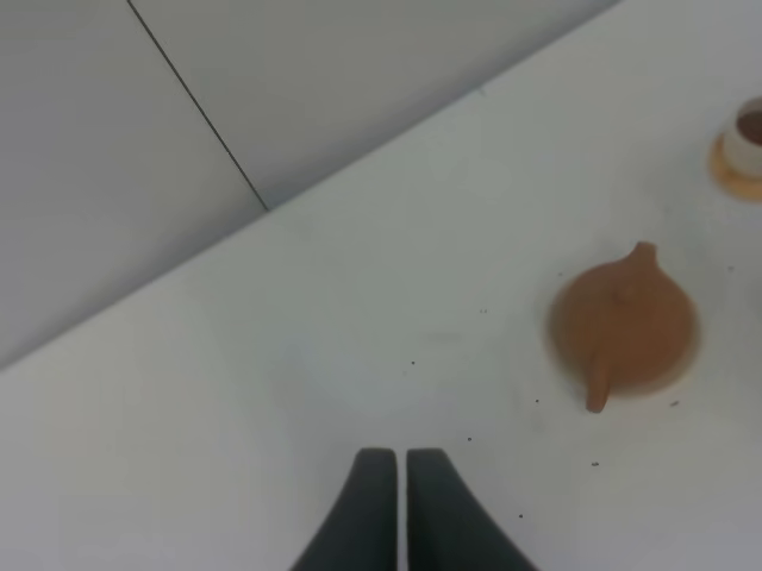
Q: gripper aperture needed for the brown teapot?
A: Approx. 10.0 centimetres.
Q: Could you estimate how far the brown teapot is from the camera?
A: Approx. 49.9 centimetres.
